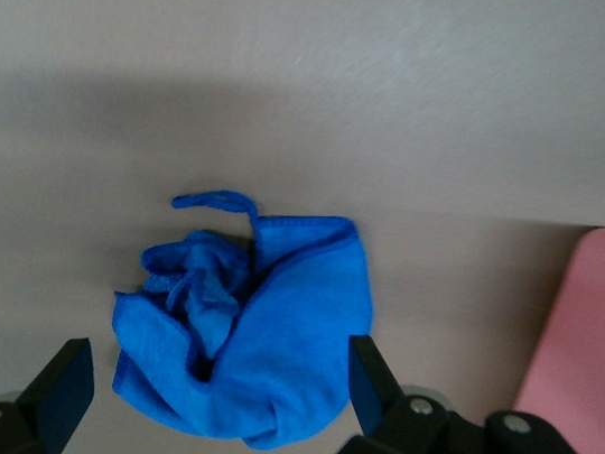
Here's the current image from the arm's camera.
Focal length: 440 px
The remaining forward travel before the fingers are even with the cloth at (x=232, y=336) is 2.7 inches.
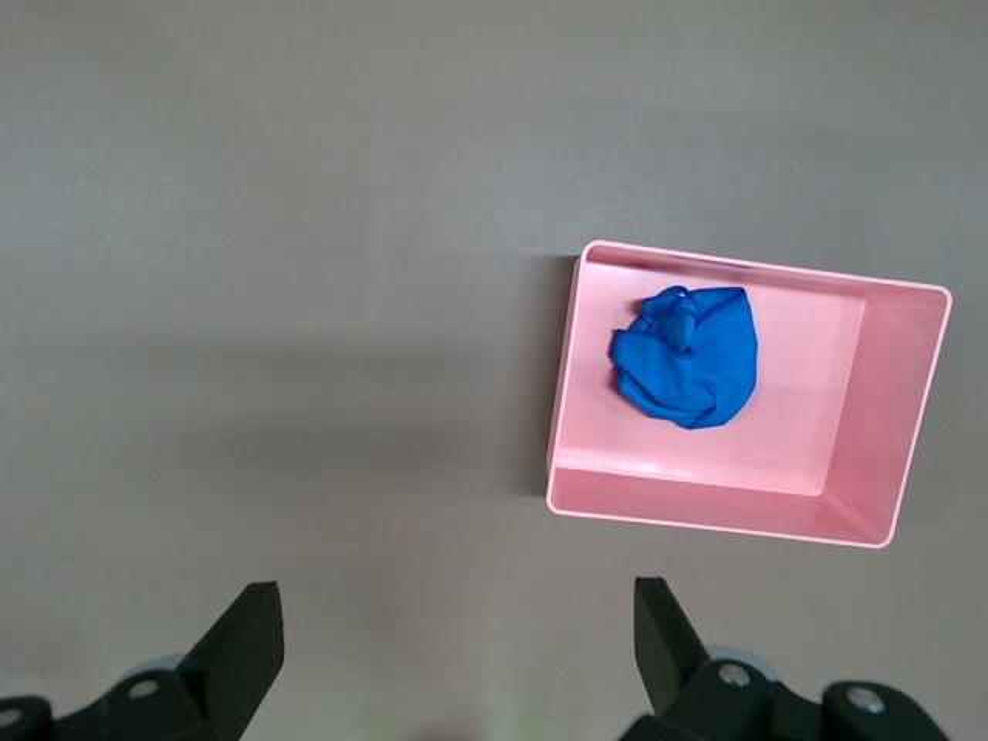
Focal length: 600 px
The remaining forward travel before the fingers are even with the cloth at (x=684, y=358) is 15.4 inches.
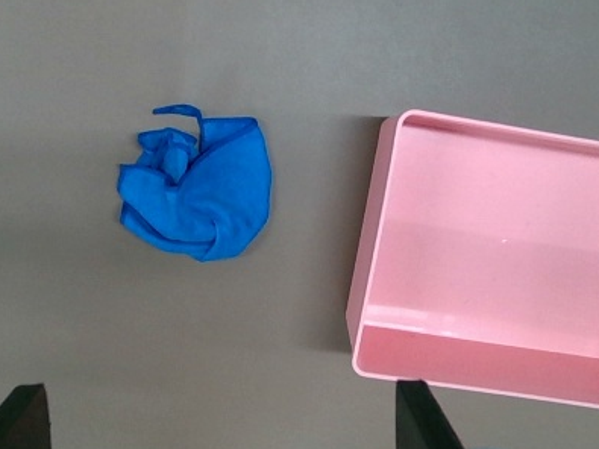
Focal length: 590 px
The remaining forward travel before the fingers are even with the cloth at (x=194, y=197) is 16.1 inches.
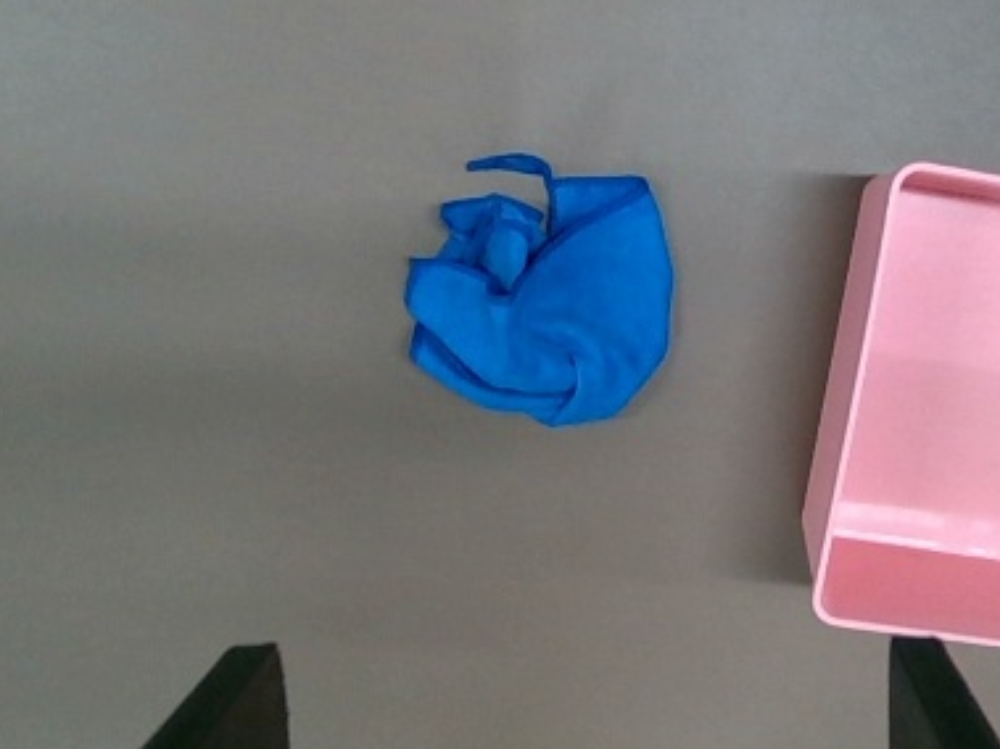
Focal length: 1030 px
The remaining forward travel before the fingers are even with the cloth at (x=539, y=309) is 16.3 inches.
